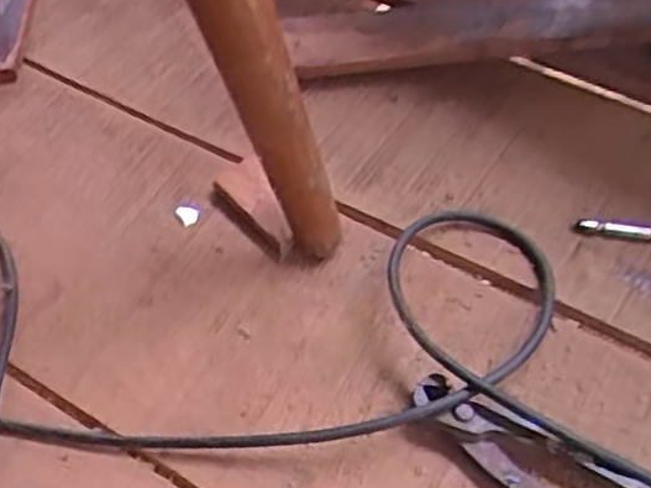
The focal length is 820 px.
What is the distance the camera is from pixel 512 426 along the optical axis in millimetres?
418

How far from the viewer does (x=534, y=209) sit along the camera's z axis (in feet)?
1.662

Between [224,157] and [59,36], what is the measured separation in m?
0.201

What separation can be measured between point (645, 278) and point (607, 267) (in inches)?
0.83

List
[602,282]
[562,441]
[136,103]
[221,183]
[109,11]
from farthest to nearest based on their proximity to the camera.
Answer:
1. [109,11]
2. [136,103]
3. [221,183]
4. [602,282]
5. [562,441]

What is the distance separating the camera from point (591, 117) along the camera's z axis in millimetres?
551

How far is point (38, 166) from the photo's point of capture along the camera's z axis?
1.827ft

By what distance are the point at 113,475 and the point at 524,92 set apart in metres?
0.362

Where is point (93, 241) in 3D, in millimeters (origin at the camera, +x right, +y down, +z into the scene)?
(-148, -2, 514)

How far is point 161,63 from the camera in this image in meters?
0.604

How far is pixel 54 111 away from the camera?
582 mm

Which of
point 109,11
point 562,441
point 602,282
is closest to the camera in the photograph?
point 562,441

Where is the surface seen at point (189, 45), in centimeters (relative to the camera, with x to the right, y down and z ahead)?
(-10.1, -14.8, 60.9)

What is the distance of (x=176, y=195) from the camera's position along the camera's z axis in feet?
1.753

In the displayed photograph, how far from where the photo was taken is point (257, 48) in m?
0.376

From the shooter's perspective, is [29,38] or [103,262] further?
[29,38]

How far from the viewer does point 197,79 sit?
581mm

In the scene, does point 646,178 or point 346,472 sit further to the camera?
point 646,178

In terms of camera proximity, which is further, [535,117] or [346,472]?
[535,117]

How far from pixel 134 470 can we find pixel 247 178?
195 millimetres

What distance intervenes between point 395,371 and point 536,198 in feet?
0.474

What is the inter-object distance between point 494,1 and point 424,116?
0.105 meters

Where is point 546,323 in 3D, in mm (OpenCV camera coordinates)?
(119, 43, 451)
